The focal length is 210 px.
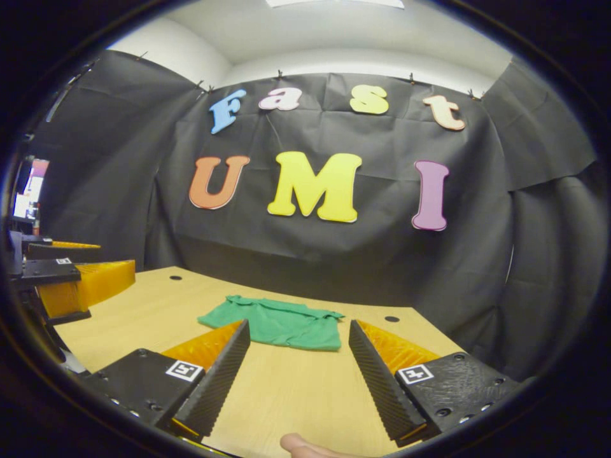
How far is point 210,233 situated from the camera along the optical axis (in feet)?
2.707

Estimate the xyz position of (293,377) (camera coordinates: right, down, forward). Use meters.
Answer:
(-0.022, 0.316, 0.284)

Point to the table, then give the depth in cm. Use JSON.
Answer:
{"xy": [289, 388], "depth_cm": 24.9}

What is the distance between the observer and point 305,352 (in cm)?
38.3

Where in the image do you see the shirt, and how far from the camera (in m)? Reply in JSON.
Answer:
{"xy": [276, 323], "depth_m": 0.496}

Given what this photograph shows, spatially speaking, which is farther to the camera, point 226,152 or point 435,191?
point 226,152

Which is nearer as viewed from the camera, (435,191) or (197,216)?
(435,191)

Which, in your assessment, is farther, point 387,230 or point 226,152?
point 226,152

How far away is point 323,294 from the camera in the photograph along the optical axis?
767mm

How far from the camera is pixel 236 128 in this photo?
0.927 meters

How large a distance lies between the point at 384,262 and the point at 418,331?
31.9 centimetres

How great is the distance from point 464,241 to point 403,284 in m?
0.325

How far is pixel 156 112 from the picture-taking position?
743 millimetres

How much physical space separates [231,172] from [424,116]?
3.348 feet

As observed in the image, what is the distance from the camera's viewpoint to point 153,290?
0.519 m

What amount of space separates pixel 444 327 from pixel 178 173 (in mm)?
1504

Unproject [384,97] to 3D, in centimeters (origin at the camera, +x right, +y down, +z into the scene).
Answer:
(42.9, -81.0, 81.6)

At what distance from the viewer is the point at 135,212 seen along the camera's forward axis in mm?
753

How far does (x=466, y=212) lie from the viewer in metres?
0.634
